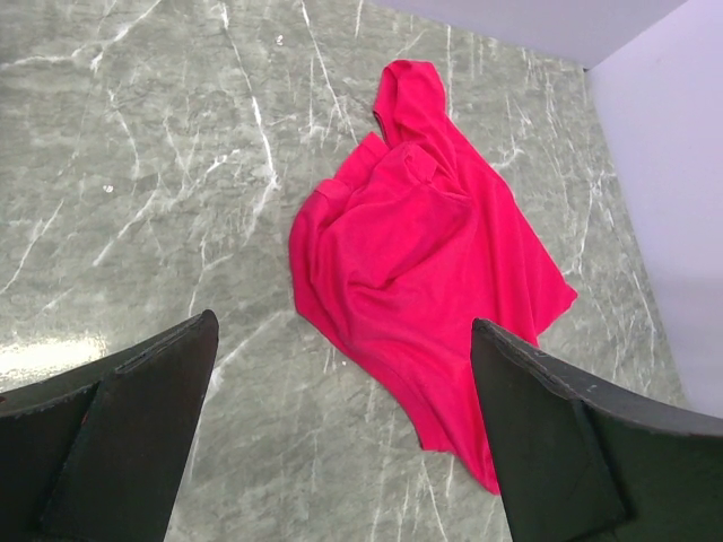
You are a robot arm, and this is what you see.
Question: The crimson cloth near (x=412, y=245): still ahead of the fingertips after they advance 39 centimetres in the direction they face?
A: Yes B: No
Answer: B

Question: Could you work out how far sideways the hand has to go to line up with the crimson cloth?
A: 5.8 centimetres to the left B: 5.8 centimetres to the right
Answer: B

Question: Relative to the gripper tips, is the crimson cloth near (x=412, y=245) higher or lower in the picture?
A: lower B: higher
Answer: B

